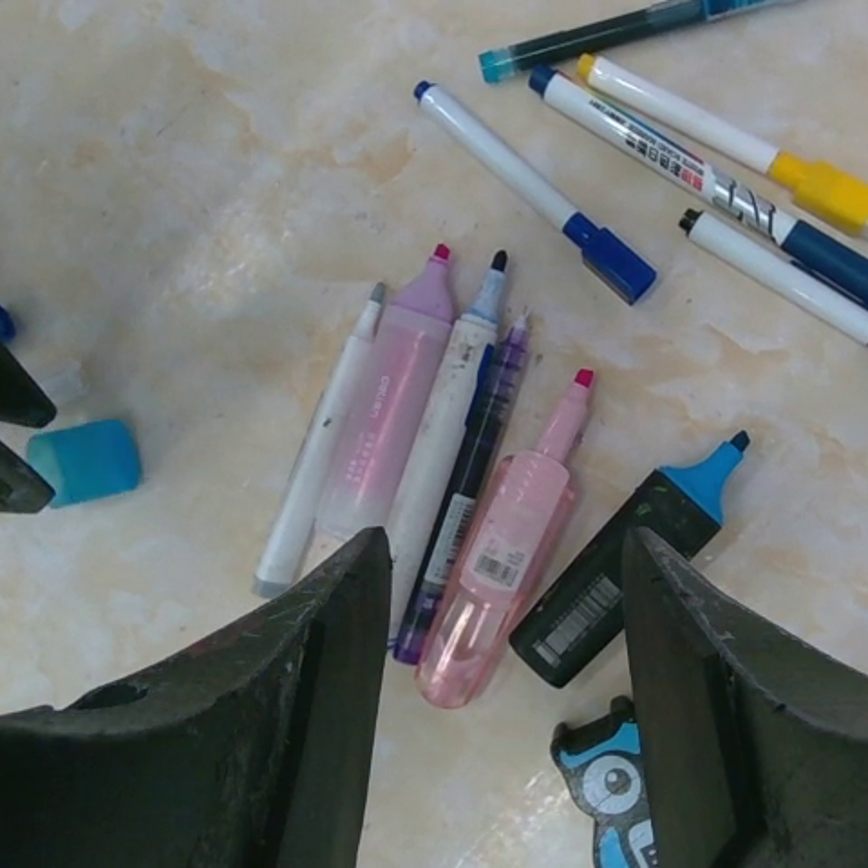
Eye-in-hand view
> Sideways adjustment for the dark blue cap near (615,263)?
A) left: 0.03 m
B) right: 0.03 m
B) right: 0.03 m
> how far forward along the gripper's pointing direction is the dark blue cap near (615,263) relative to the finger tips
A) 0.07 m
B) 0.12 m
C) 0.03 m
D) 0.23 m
B) 0.12 m
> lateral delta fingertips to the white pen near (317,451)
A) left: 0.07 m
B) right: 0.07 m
A) left: 0.07 m
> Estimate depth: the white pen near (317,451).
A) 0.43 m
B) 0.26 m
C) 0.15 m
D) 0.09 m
B) 0.26 m
